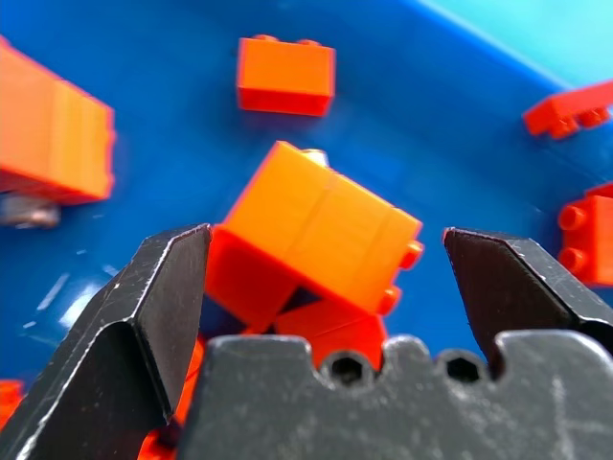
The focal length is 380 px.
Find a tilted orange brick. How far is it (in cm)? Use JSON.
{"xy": [320, 225], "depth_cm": 10.5}
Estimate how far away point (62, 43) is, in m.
0.14
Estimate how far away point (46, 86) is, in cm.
10.2
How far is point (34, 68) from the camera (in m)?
0.10
